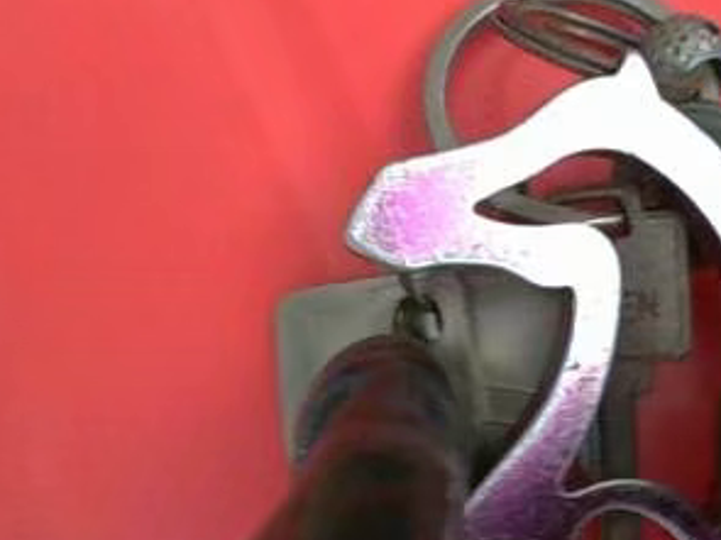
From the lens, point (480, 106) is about 12.2cm away.
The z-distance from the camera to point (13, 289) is 12.7cm.
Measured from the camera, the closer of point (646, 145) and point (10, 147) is point (646, 145).
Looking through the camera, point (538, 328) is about 10.5cm away.
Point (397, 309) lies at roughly 11.2cm from the camera.
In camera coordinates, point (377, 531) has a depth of 6.7cm.
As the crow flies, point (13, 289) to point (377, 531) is 7.5cm.
